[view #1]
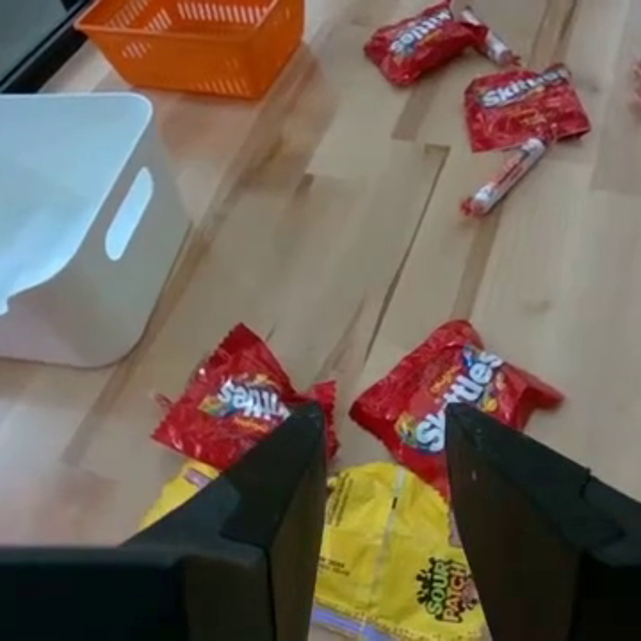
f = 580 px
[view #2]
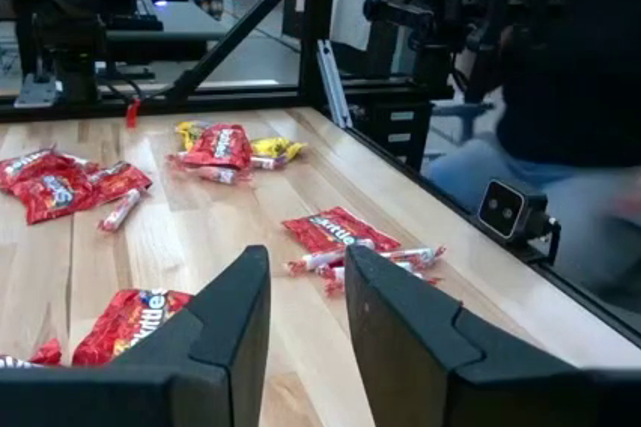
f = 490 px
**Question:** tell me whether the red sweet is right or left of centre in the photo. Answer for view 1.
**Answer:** right

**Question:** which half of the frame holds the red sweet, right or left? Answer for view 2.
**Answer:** left

